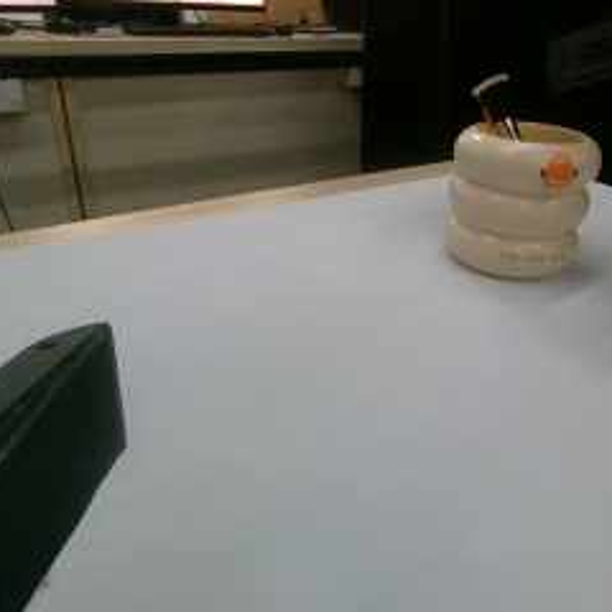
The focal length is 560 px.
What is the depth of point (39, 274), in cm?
38.7
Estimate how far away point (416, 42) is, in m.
1.43
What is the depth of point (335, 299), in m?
0.37
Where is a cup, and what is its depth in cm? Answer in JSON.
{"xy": [518, 195], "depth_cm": 37.9}
